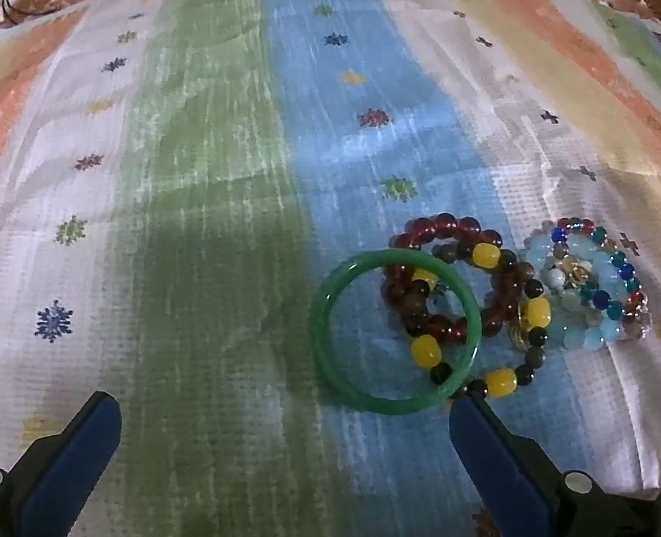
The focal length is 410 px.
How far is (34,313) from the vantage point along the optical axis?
166mm

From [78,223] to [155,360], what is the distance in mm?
101

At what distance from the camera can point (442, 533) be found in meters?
0.130

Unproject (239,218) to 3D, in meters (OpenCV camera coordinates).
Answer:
(-0.046, -0.026, 0.206)

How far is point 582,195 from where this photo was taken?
0.223m

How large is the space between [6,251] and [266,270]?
15.9 cm

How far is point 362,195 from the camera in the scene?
0.217m

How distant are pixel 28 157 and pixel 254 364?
22.7cm

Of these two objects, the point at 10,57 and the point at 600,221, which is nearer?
the point at 600,221

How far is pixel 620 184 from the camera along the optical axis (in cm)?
23.3

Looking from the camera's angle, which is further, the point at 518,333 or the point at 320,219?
the point at 320,219

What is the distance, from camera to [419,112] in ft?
0.840

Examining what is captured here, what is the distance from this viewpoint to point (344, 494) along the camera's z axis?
0.138m

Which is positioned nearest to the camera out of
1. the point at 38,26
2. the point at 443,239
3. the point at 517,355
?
the point at 517,355

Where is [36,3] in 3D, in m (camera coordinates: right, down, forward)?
(-0.431, -0.418, 0.404)

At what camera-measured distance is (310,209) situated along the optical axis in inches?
8.33

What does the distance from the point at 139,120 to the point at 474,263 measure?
9.05 inches

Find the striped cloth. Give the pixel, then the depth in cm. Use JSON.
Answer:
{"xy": [206, 217], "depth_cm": 20.6}

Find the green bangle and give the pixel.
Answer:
(396, 333)
